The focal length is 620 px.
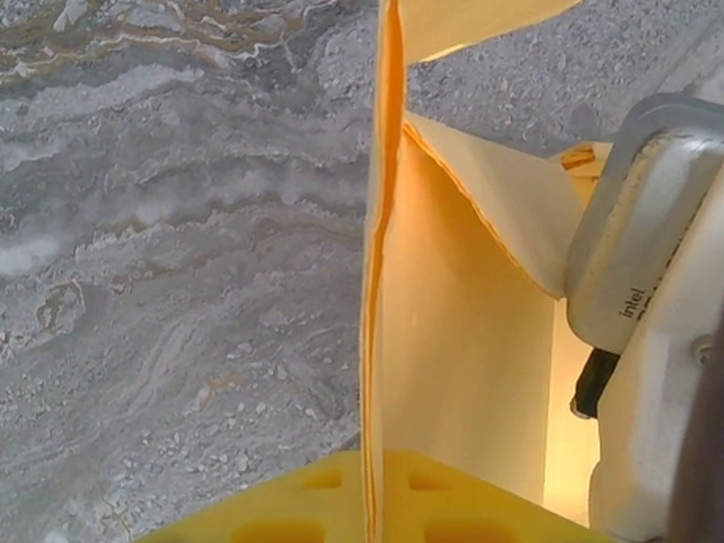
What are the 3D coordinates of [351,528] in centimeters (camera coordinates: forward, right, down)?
(6.8, -0.1, 2.8)

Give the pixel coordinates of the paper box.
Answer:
(459, 317)

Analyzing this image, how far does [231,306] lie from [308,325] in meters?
0.031

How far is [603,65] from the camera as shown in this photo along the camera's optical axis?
0.226 m

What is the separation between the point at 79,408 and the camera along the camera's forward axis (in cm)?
24.2

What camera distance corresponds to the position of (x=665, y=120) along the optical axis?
9.1 cm

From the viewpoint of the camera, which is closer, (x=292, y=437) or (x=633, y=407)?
(x=633, y=407)

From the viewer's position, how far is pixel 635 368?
0.327 ft

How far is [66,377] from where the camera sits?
9.54 inches

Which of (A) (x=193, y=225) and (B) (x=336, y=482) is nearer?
(B) (x=336, y=482)

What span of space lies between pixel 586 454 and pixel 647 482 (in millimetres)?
125

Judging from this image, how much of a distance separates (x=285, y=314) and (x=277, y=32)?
4.26 inches

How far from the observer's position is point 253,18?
0.765 ft

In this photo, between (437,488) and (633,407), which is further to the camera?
(633,407)

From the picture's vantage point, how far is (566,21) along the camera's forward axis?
226 millimetres

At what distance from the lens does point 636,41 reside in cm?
22.5

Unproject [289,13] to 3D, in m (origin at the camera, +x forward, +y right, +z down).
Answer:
(0.232, -0.028, -0.099)

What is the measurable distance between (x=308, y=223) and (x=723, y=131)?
163mm
